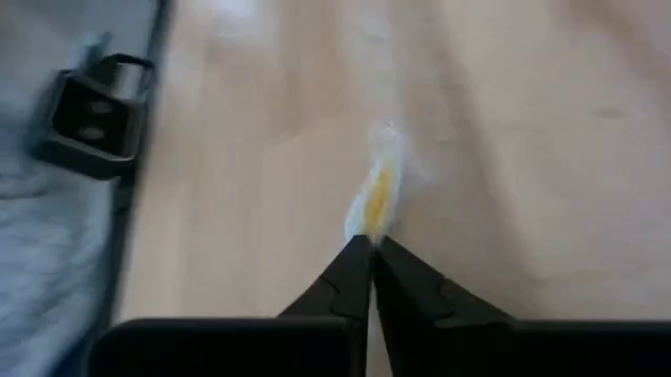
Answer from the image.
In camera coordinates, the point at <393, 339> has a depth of 83 millimetres.
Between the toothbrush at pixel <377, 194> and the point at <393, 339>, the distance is 43 millimetres.
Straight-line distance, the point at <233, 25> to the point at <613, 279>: 187 millimetres.
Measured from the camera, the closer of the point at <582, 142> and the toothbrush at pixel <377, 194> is the point at <582, 142>.
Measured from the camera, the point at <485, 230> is 90 millimetres away.
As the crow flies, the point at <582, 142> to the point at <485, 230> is 32 millimetres.
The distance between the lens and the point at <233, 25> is 176 millimetres.
